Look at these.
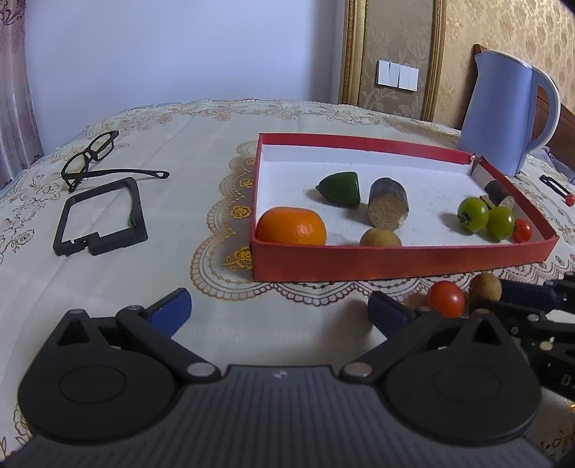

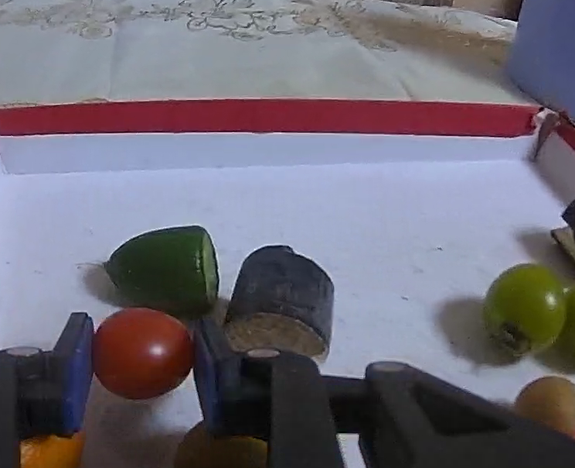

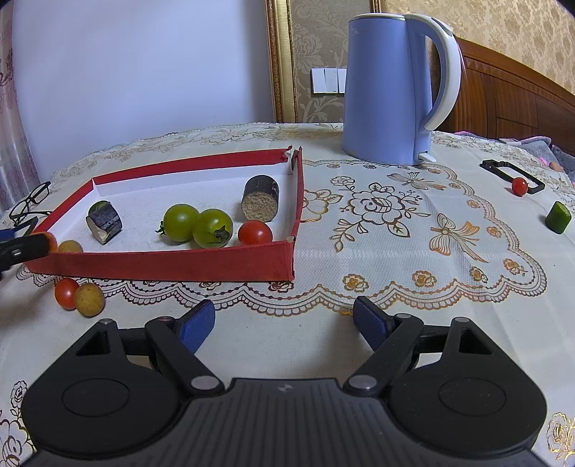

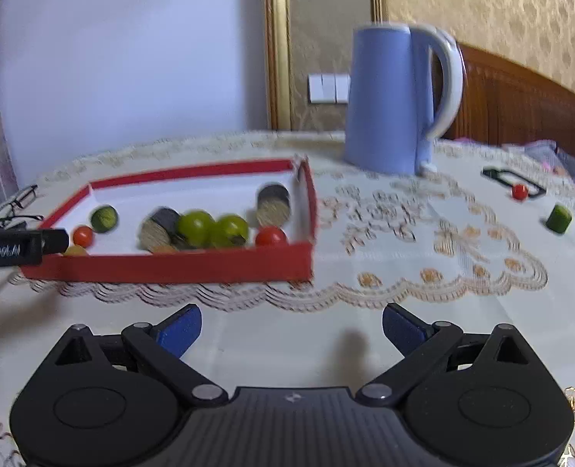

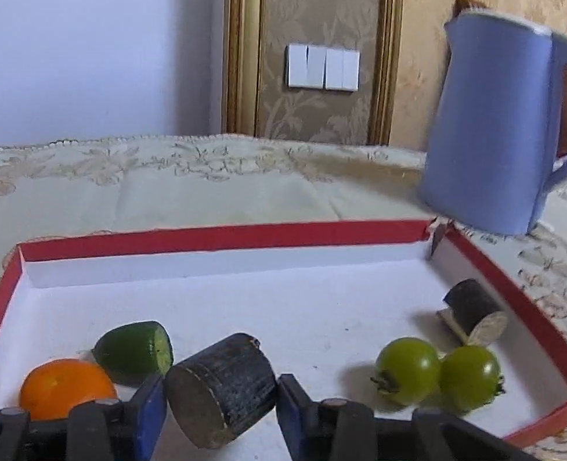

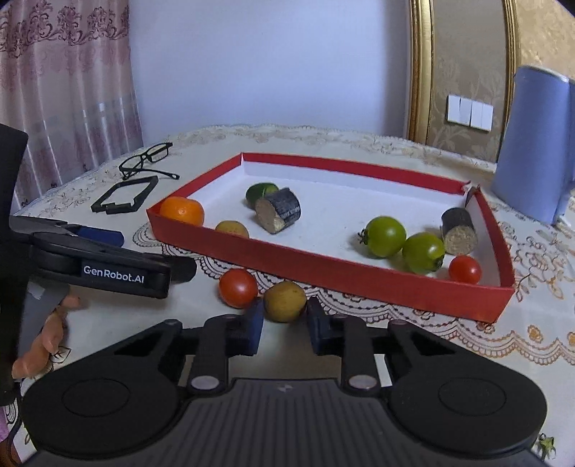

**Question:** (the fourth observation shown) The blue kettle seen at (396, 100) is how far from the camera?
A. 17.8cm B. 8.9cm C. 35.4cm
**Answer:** C.

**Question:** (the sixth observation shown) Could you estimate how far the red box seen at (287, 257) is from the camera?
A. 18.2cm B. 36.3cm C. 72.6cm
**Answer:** A.

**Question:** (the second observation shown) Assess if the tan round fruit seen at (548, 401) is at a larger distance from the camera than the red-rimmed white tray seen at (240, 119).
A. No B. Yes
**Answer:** A.

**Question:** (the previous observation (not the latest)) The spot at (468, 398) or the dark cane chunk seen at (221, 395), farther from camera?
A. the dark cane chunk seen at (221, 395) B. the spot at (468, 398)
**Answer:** B.

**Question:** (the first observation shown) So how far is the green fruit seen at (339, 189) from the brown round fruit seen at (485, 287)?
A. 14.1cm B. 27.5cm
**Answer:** A.

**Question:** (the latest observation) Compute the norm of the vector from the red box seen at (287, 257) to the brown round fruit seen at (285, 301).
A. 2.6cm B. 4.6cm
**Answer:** B.

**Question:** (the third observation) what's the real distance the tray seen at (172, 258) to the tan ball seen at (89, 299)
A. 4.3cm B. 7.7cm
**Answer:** B.

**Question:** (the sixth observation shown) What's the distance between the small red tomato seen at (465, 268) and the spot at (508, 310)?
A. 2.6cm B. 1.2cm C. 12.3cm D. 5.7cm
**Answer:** D.

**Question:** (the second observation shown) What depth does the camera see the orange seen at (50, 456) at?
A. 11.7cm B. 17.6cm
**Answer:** A.

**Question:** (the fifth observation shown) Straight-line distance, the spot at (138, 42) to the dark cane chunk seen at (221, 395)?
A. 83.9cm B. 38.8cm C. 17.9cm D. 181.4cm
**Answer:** A.

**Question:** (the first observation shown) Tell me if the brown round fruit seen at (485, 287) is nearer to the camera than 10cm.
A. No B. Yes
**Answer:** A.

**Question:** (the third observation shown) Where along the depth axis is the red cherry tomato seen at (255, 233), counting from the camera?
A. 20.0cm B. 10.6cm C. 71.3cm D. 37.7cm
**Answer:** A.

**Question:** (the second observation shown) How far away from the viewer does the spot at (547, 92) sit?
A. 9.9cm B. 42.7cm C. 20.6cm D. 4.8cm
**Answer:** B.

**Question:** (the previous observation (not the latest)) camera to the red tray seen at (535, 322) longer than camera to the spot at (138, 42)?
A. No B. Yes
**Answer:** A.

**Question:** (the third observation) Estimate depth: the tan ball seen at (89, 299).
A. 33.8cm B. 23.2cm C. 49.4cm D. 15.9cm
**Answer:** D.

